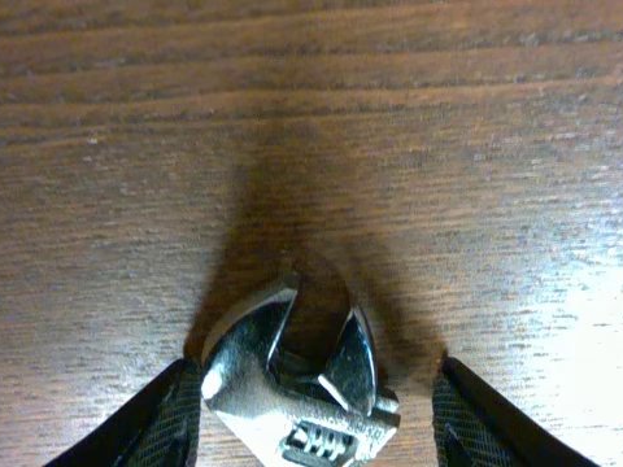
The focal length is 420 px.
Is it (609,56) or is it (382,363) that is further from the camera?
(382,363)

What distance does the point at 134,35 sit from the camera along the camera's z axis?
0.076 meters

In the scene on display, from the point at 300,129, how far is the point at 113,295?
0.055m

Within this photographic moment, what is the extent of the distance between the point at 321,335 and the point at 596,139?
0.225ft

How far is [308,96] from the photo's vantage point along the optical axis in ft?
0.258

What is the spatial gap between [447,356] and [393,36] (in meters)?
0.069

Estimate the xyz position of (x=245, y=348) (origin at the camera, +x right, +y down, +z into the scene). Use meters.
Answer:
(-0.013, 0.024, 0.087)

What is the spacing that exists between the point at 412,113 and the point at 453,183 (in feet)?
0.054

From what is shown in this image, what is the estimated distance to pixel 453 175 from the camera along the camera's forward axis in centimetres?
8.3

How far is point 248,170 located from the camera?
0.084m

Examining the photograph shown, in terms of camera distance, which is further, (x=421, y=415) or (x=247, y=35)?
(x=421, y=415)

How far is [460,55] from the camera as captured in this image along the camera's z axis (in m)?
0.075

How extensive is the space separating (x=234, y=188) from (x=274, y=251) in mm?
15

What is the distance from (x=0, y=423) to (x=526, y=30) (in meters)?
0.148

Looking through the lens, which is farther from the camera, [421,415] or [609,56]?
[421,415]

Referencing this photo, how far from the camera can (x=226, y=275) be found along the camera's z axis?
0.092 metres

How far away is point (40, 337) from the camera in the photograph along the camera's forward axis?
9.9cm

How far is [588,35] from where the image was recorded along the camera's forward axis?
0.073 meters

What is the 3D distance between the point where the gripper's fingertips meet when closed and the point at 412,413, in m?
0.026

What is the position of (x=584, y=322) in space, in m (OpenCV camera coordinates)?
(0.062, 0.020, 0.092)

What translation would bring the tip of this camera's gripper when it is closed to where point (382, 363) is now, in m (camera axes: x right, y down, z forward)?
(0.014, -0.004, 0.002)

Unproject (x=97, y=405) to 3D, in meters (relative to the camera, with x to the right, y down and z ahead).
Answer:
(-0.053, 0.042, 0.105)

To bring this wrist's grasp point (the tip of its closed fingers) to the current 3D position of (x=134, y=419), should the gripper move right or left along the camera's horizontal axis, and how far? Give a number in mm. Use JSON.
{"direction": "left", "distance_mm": 31}

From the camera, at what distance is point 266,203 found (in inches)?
3.38
